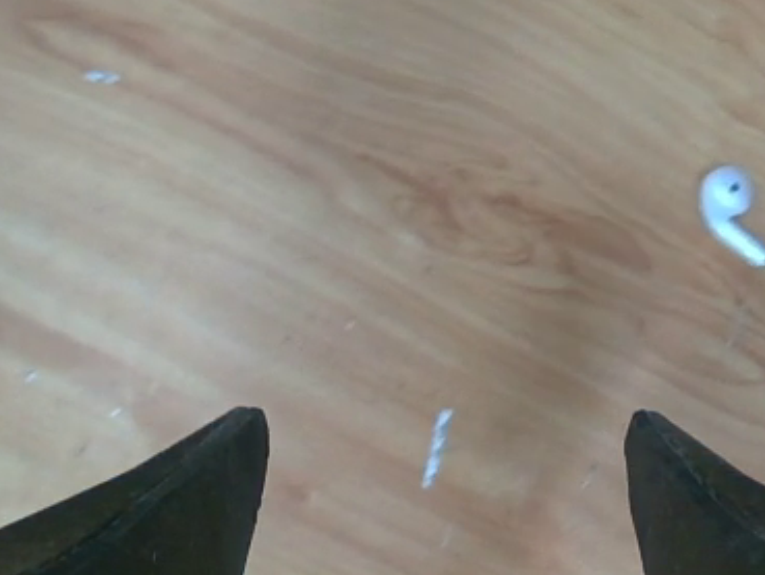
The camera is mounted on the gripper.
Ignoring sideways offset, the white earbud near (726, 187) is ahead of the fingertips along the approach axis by 11.2 cm.
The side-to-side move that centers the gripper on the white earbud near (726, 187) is 8.3 cm right.
